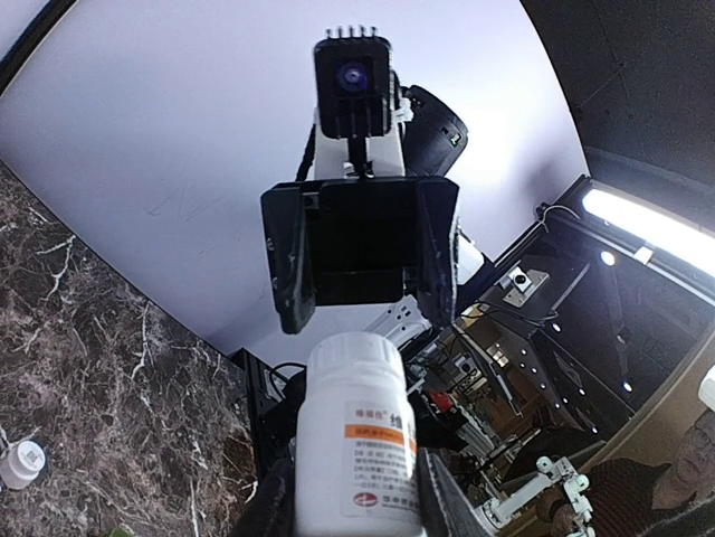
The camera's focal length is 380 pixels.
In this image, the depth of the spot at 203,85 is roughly 22.0 inches.
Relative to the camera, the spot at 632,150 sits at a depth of 101.5 inches.
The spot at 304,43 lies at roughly 22.6 inches from the camera.
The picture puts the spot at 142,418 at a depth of 15.8 inches.
